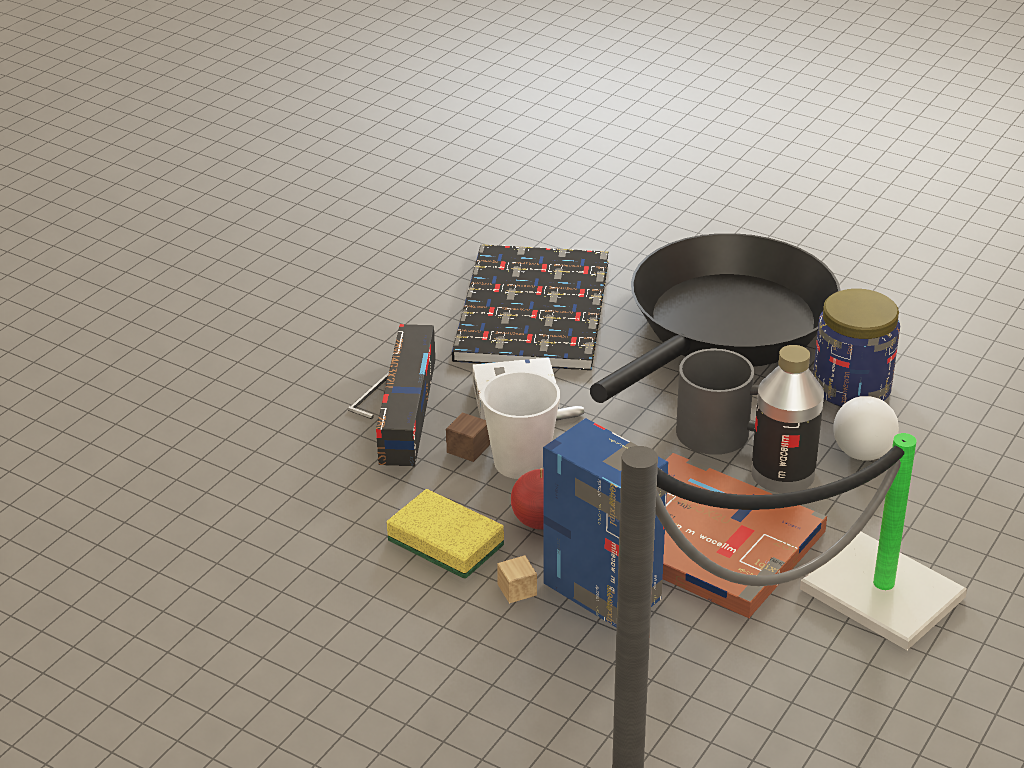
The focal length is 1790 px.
What's the length of the vector from the cup at pixel (520, 419) to the cube at pixel (467, 437)?
0.3 feet
Check the photo: how much farther is the point at (907, 124) than the cup at pixel (520, 419)?
2.2 feet
If you measured from the camera, would the point at (635, 504) or the cube at pixel (467, 437) be closer?
the point at (635, 504)
Depth estimate for the sponge at pixel (445, 533), please.
5.7 feet
Does the gap between the lens and the point at (458, 379) exceed 4.1 feet? (Y/N)
Y
